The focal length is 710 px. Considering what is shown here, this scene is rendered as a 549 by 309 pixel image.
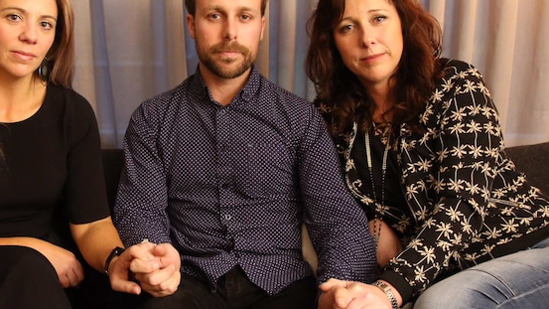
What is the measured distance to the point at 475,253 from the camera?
1.68 metres

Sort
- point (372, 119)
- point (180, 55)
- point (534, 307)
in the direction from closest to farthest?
point (534, 307)
point (372, 119)
point (180, 55)

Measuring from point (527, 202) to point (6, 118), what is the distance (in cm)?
125

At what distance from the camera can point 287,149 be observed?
176cm

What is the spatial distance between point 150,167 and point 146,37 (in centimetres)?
58

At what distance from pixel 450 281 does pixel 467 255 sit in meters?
0.17

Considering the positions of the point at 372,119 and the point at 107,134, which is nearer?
the point at 372,119

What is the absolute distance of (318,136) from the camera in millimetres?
1773

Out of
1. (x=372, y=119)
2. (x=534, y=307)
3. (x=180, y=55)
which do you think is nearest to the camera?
(x=534, y=307)

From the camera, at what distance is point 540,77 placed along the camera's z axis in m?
2.24

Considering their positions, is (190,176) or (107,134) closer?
(190,176)

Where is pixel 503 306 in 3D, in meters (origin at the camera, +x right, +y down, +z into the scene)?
(0.47, 0.31, 1.49)

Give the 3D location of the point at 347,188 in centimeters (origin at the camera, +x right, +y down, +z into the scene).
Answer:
(18, 8, 179)

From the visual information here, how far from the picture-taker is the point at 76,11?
2.10 metres

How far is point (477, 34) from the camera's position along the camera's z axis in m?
2.24

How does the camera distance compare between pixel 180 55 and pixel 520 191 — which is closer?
pixel 520 191

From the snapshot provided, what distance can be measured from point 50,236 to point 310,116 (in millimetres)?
709

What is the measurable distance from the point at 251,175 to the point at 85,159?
1.33 ft

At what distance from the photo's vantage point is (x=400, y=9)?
1743mm

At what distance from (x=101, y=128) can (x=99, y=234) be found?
624 millimetres

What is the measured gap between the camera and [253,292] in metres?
1.67

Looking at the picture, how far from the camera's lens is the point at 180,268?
5.47 ft

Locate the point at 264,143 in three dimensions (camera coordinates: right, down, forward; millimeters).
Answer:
(-25, -27, 1754)
